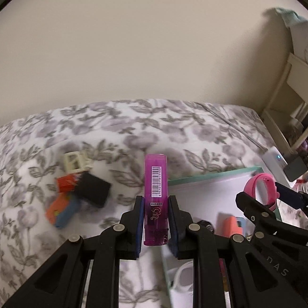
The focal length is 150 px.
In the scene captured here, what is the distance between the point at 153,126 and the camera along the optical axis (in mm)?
324

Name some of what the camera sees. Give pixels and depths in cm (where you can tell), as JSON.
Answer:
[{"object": "black block", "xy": [93, 189], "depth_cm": 19.4}, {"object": "purple lighter", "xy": [155, 189], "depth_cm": 11.6}, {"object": "cream shelf", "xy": [306, 104]}, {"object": "teal-rimmed white tray", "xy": [214, 176], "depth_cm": 22.9}, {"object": "cream block", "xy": [75, 161], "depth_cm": 23.5}, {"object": "orange box", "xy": [67, 183], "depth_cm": 19.3}]

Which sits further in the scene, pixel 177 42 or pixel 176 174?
pixel 177 42

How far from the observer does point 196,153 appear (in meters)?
0.29

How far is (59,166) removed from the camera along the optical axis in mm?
253

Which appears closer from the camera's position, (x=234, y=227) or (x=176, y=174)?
(x=234, y=227)

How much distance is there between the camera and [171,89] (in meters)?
0.39

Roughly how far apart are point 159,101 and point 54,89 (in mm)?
320

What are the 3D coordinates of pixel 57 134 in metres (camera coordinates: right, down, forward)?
(-0.237, -0.051, 0.302)

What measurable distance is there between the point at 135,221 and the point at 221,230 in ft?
0.60

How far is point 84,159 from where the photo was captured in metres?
0.24

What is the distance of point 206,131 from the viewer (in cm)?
32.0

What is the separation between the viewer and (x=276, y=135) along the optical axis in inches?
14.88

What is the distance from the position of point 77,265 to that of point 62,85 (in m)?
0.45

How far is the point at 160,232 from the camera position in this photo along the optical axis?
10.7 centimetres

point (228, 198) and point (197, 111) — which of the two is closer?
point (228, 198)

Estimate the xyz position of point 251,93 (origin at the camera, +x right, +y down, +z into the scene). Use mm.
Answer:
(339, -219, 397)

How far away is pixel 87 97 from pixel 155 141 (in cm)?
25.6
